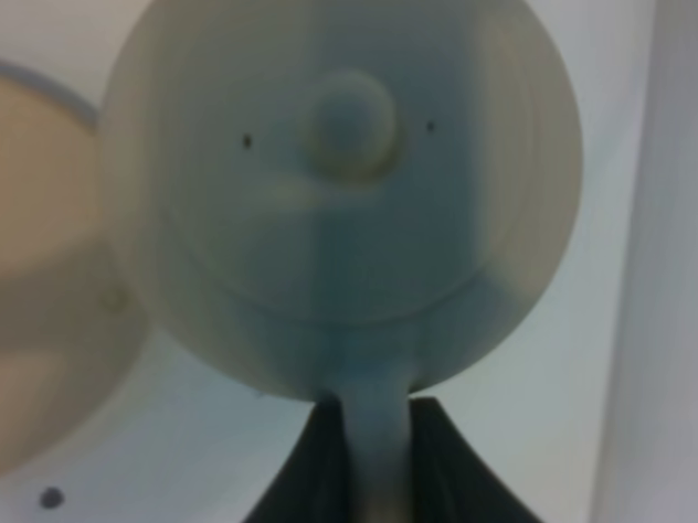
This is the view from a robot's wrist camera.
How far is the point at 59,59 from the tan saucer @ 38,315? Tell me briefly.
It's about 63 millimeters.
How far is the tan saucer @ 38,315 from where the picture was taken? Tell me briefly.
Its depth is about 170 millimeters.
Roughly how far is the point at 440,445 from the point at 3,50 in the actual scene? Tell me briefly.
The distance is about 127 millimeters.
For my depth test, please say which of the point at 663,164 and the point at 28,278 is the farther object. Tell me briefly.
Farther: the point at 663,164
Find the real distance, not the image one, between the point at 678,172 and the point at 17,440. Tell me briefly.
Best guess: 313 millimeters.
